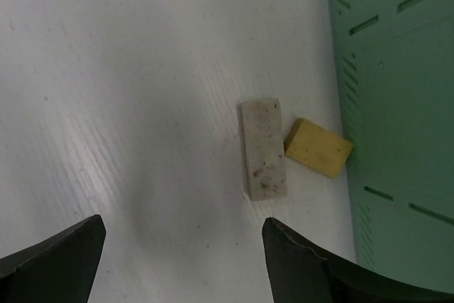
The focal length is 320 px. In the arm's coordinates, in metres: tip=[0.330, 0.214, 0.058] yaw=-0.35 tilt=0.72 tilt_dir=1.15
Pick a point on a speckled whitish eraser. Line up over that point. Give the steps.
Speckled whitish eraser: at (260, 114)
Spot straight below the gripper: (180, 205)
Gap right in the image ≈ 0.041 m
Gap up in the image ≈ 0.051 m
Image right, in the arm's axes = (cos(yaw), sin(yaw)) = (cos(-0.35), sin(-0.35)) = (0.939, -0.343)
Image up, in the arm's axes = (-sin(yaw), cos(yaw)) = (0.343, 0.939)
Move = gap right × image right + gap up × image up = 0.041 × (0.939, -0.343) + 0.051 × (0.343, 0.939) = (0.056, 0.034) m
Goal = tip + move = (0.330, 0.214) + (0.056, 0.034) = (0.386, 0.248) m
Length of the move = √(0.056² + 0.034²) = 0.066 m
Lined up before the move (within 0.02 m)? 0.066 ≥ 0.02, so no
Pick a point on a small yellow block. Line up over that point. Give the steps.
Small yellow block: at (315, 146)
Spot straight below the gripper: (180, 205)
Gap right in the image ≈ 0.071 m
Gap up in the image ≈ 0.035 m
Image right, in the arm's axes = (cos(yaw), sin(yaw)) = (cos(-0.35), sin(-0.35)) = (0.939, -0.343)
Image up, in the arm's axes = (-sin(yaw), cos(yaw)) = (0.343, 0.939)
Move = gap right × image right + gap up × image up = 0.071 × (0.939, -0.343) + 0.035 × (0.343, 0.939) = (0.079, 0.009) m
Goal = tip + move = (0.330, 0.214) + (0.079, 0.009) = (0.409, 0.223) m
Length of the move = √(0.079² + 0.009²) = 0.080 m
Lined up before the move (within 0.02 m)? 0.080 ≥ 0.02, so no
